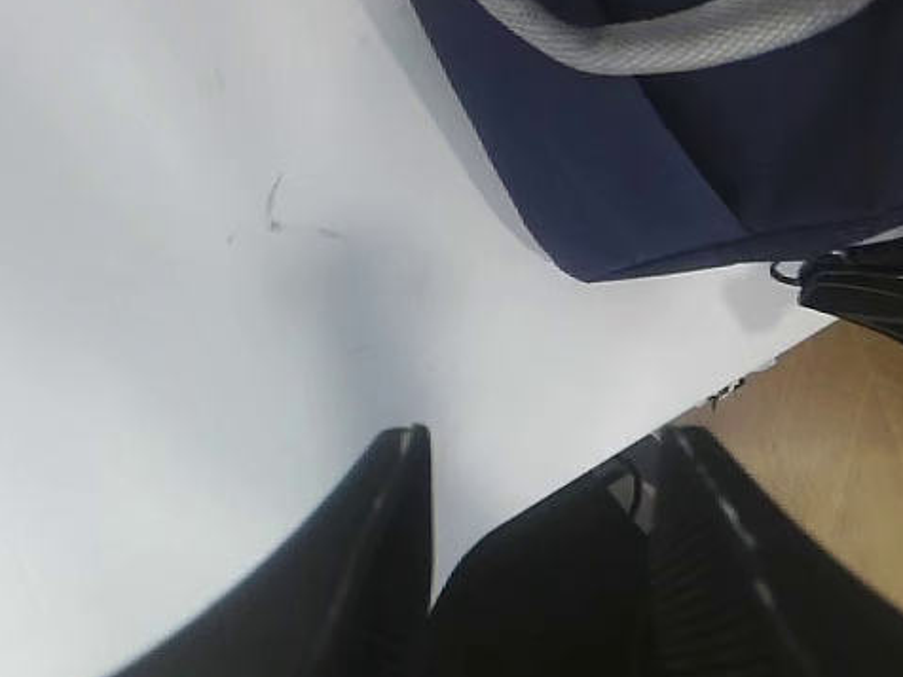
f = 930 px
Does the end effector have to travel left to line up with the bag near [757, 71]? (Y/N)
N

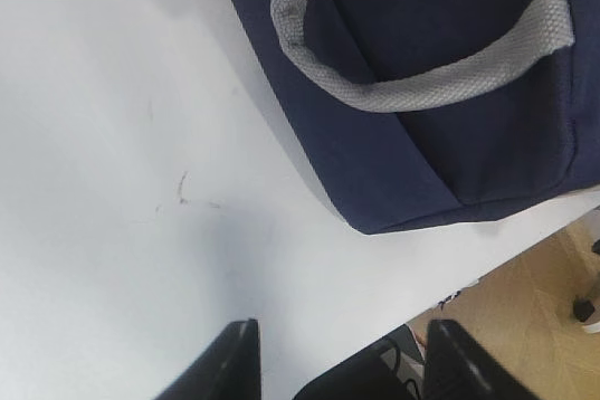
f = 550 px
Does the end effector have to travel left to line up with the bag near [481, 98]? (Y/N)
N

